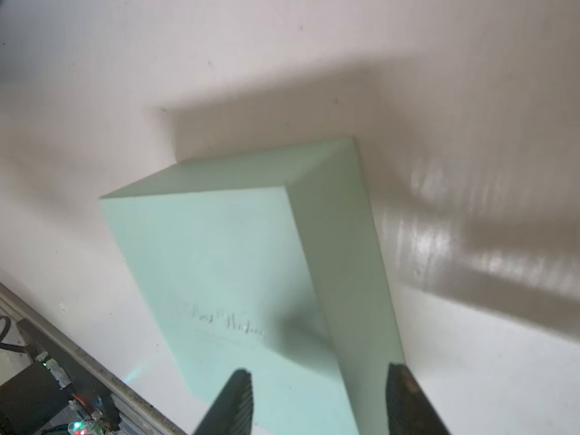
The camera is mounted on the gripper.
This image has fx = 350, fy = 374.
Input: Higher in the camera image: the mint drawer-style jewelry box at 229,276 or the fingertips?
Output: The mint drawer-style jewelry box at 229,276
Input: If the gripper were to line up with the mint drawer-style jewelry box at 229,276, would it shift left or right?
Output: Left
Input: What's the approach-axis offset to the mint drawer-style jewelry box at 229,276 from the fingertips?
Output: About 1.7 cm
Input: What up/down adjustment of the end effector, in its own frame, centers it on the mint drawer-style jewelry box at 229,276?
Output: 2.4 cm up
